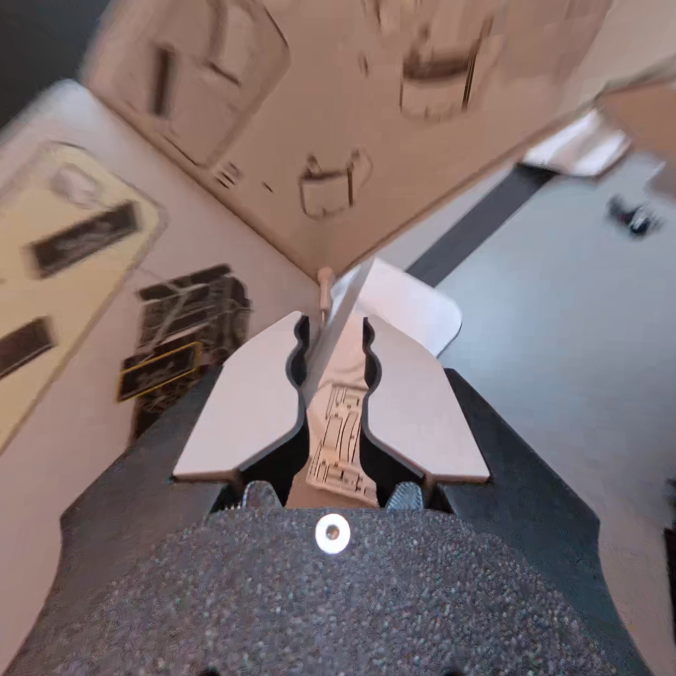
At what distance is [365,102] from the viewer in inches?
4.10

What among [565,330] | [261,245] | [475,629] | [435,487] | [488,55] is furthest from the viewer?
[565,330]

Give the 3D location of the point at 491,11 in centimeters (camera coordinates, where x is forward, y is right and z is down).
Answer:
(8.3, 4.5, -9.6)

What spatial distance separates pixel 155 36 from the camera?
0.09 m

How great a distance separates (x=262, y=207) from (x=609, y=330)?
303 mm

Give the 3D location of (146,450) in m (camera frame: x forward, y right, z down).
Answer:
(0.066, -0.044, 0.026)

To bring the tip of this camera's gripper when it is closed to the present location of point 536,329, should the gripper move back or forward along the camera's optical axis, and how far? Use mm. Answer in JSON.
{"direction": "forward", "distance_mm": 127}

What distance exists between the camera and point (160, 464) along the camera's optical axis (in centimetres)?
6.3

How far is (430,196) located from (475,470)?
0.12 meters

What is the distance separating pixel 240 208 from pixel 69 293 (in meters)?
0.07

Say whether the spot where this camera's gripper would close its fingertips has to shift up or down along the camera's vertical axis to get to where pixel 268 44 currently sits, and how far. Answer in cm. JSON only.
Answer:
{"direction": "up", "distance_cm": 8.5}

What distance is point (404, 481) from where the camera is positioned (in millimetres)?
66

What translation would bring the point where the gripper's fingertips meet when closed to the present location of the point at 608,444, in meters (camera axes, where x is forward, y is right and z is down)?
(0.077, 0.212, 0.092)

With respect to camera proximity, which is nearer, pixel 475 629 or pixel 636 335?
pixel 475 629

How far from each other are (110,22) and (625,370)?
359 millimetres

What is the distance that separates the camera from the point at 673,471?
0.663 ft

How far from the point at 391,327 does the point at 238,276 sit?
0.07 m

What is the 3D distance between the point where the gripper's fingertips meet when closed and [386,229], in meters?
0.05

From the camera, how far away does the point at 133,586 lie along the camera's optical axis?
0.04 m

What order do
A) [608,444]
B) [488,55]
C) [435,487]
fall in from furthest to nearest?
[608,444]
[488,55]
[435,487]

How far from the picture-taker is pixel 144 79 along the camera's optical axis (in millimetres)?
90

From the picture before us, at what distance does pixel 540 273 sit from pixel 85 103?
0.35 meters

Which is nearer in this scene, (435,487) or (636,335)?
(435,487)

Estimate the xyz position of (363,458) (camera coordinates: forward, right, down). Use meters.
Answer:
(0.074, 0.007, 0.031)

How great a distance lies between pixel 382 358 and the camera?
9.7 centimetres

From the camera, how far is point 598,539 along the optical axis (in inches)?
7.82

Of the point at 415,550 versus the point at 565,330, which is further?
the point at 565,330
